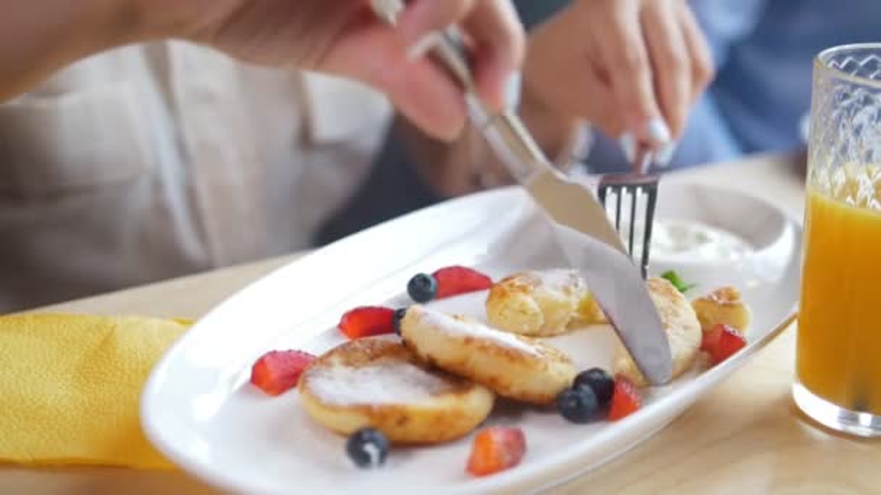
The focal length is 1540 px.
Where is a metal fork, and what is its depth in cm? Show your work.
Position in the image: (618, 209)
Opposite edges: (622, 174), (646, 275)
Apparent size = √((646 - 622)² + (275 - 174)²) = 104 px
Actual size ≈ 4.5 cm
Distance = focal length × actual size / apparent size = 1540 × 4.5 / 104 = 66.6 cm
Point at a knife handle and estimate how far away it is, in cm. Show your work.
Position in the image: (487, 122)
Opposite edges: (438, 36), (533, 175)
Apparent size = √((533 - 438)² + (175 - 36)²) = 168 px
Actual size ≈ 7.5 cm
Distance = focal length × actual size / apparent size = 1540 × 7.5 / 168 = 68.8 cm
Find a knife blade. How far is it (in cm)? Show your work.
Position in the image: (620, 301)
Opposite edges: (562, 225), (670, 378)
Apparent size = √((670 - 562)² + (378 - 225)²) = 187 px
Actual size ≈ 7.2 cm
Distance = focal length × actual size / apparent size = 1540 × 7.2 / 187 = 59.3 cm
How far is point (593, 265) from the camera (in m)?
0.609
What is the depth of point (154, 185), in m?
0.885
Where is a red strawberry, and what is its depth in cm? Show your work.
Position in the image: (280, 371)
Opposite edges: (251, 382), (313, 356)
Apparent size = √((313 - 251)² + (382 - 356)²) = 67 px
Actual size ≈ 2.5 cm
Distance = focal length × actual size / apparent size = 1540 × 2.5 / 67 = 57.5 cm
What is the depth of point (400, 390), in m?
0.542
